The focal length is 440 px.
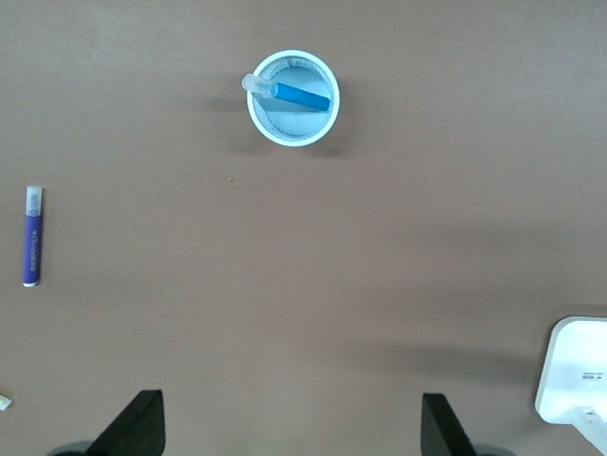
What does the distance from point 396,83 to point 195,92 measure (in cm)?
23.6

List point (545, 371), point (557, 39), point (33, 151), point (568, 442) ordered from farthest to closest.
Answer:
point (568, 442) > point (545, 371) > point (33, 151) > point (557, 39)

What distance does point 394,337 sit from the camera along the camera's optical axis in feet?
1.97

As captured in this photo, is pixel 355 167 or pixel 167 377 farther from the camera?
pixel 167 377

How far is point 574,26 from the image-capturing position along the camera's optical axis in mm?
499

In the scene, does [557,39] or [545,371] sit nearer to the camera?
[557,39]

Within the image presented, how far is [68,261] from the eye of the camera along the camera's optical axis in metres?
0.58

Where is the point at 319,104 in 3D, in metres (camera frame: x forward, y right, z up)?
(0.490, 0.018, 0.136)

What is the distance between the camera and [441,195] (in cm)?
55.0

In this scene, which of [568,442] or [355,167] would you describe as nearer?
[355,167]

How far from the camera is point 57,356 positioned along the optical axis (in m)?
0.62

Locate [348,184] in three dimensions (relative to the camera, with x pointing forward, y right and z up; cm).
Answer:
(54.9, 5.7, 5.4)

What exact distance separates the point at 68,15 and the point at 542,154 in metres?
0.58

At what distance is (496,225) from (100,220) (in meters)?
0.51

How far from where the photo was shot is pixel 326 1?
50.0 centimetres

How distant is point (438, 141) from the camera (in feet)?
1.75

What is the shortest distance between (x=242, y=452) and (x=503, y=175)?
1.775 ft

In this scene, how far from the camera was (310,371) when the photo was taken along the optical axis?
0.61m

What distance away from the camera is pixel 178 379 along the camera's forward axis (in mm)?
621

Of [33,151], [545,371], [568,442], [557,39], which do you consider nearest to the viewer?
[557,39]

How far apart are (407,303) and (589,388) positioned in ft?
0.97

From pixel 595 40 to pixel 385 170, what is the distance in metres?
0.29

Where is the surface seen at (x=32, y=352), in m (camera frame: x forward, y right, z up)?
(0.614, -0.374, -0.172)
